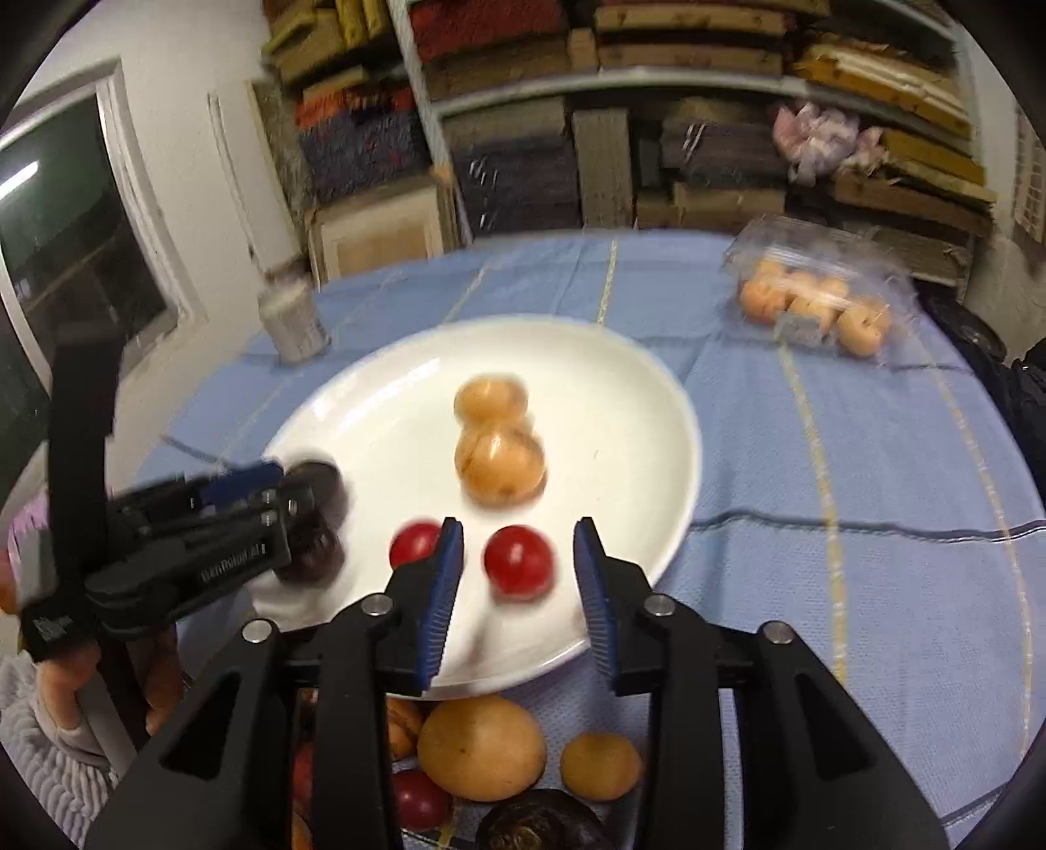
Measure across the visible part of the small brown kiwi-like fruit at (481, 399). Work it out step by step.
Physical span ≈ 4.0 cm
Opposite edges: (454, 402), (527, 395)
Span in the image = sqrt((527 - 454)^2 + (402 - 395)^2) = 73 px
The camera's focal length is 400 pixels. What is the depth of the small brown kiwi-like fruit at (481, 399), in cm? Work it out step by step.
Depth = focal length * physical span / span in the image = 400 * 4.0 / 73 = 21.9 cm
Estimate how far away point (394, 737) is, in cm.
11.0
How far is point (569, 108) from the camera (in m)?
0.915
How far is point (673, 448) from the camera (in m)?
0.180
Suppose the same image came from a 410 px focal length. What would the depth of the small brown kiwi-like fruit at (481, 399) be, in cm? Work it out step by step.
Depth = focal length * physical span / span in the image = 410 * 4.0 / 73 = 22.5 cm
